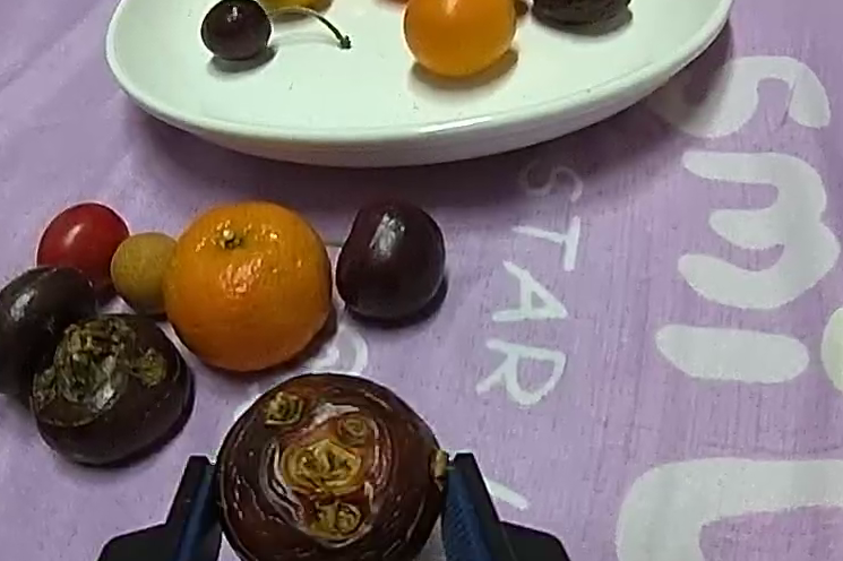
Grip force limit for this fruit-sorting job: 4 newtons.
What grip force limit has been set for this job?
The grip force limit is 4 newtons.

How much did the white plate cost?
Can't tell from a photo

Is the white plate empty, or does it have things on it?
It has things on it

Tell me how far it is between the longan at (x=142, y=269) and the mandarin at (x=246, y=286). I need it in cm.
4.5

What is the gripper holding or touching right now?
A round, dark brown water chestnut is between its jaws.

